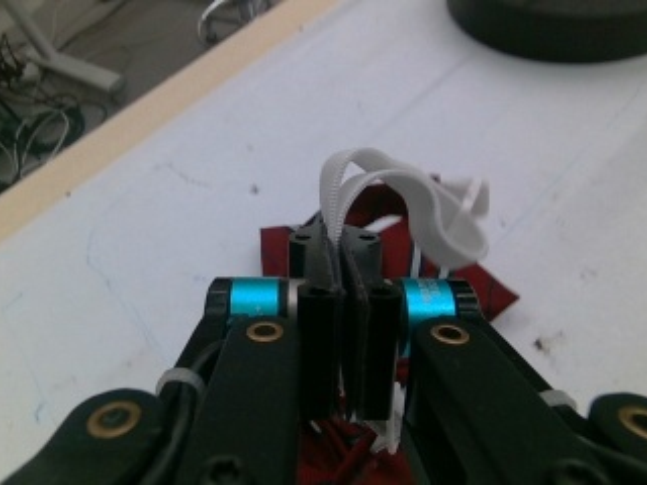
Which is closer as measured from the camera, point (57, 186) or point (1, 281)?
point (1, 281)

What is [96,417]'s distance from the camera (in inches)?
2.08

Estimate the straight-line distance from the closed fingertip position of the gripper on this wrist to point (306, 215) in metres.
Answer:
0.118

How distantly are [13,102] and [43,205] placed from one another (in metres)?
1.505

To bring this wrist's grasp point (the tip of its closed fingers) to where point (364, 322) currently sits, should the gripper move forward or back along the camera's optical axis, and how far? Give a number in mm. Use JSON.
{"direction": "back", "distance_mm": 34}

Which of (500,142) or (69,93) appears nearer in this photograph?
(500,142)

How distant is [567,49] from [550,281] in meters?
0.143

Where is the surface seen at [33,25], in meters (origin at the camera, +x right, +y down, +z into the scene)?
(-0.934, -0.702, 1.322)

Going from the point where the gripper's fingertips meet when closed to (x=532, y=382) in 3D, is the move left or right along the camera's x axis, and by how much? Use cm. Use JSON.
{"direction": "right", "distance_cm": 3.0}

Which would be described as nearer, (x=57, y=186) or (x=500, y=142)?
(x=500, y=142)

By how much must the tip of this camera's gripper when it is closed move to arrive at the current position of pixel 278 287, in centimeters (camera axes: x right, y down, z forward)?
(-1.0, 0.3, -2.7)

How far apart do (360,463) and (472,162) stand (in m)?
0.156

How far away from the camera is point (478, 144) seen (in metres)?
0.239

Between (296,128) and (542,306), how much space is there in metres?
0.162

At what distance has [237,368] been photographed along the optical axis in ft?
0.200

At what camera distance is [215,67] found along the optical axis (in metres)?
0.333

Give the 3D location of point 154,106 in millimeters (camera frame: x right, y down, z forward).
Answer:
(-127, -103, 319)

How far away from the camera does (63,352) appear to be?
0.202 meters

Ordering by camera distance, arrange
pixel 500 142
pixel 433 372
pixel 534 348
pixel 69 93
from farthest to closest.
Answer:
pixel 69 93
pixel 500 142
pixel 534 348
pixel 433 372

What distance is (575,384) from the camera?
0.171m

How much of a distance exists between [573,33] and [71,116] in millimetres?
1464

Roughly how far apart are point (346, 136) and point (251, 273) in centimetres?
10.0

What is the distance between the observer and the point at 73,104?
1363mm

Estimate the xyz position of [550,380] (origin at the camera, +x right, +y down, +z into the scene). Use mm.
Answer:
(85, 52, 172)

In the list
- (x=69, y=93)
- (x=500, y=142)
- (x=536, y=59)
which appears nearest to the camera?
(x=500, y=142)

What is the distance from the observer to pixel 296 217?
0.751 feet

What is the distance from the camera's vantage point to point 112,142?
11.96 inches
